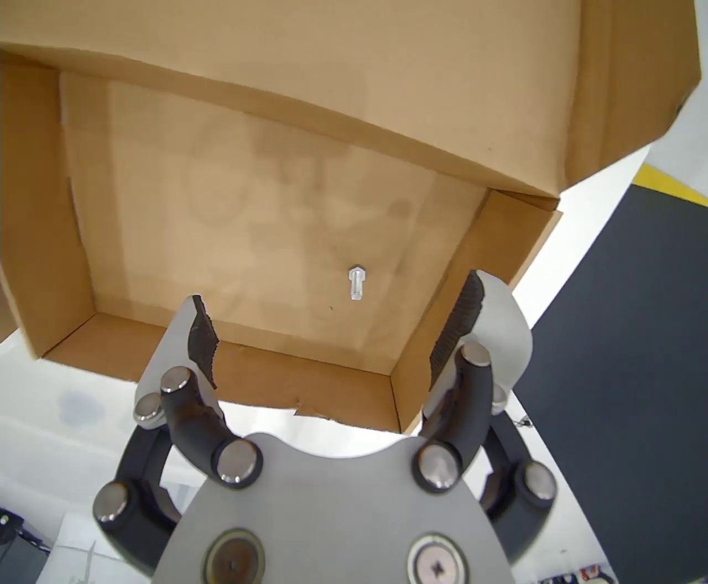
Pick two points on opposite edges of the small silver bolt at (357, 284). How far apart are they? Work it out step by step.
Actual size ≈ 2.8 cm
Opposite edges: (357, 265), (357, 300)
Size in the image = 300 - 265 = 35 px
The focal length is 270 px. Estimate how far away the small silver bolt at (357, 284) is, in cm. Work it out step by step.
Distance from the camera = focal length * actual size / size in the image = 270 * 2.8 / 35 = 21.6 cm
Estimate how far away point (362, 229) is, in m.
0.20
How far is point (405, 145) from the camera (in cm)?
13.2
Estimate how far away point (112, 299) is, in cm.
24.4
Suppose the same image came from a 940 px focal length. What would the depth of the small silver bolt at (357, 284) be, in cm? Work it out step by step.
Distance from the camera = focal length * actual size / size in the image = 940 * 2.8 / 35 = 75.2 cm
